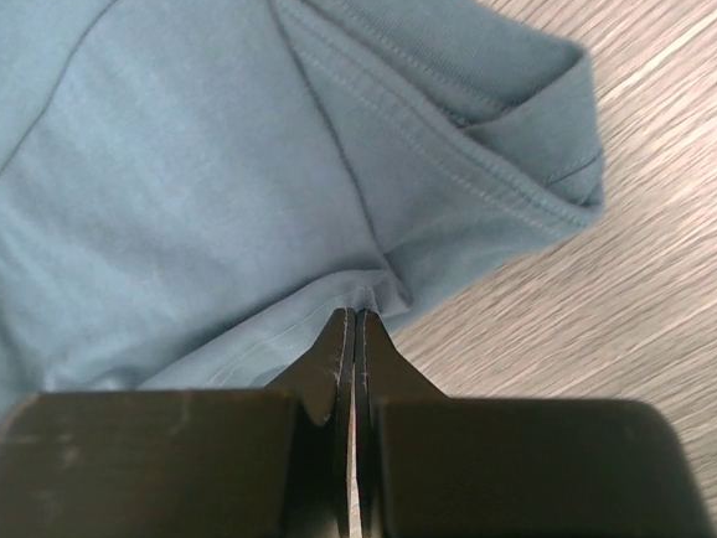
Q: Give the depth of the fabric near (x=215, y=153) relative to the camera. Measure in mm.
A: The fabric near (x=215, y=153) sits about 165 mm away.
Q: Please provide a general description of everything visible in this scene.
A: A piece of blue-grey fabric with visible seams and stitching lies loosely folded on a surface with a wood-grain pattern. Two dark gripper fingers extend from the bottom of the view, with their tips close together at the edge of the fabric.
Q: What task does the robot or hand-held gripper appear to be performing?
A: Grasping or manipulating a garment-like item, possibly to fold it.
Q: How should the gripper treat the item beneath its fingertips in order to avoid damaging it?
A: It should pinch the item gently and lift it slowly, without tugging at the stitching.
